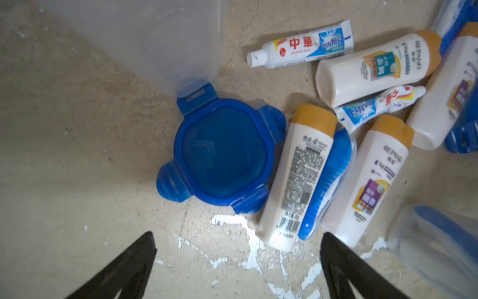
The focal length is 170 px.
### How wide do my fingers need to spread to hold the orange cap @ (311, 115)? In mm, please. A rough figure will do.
about 18 mm

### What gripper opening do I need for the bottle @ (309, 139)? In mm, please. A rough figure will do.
about 36 mm

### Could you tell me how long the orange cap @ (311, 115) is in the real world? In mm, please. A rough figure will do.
about 37 mm

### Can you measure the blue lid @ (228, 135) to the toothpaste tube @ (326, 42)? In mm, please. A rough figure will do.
about 120 mm

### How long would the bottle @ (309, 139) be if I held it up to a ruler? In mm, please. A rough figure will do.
about 118 mm

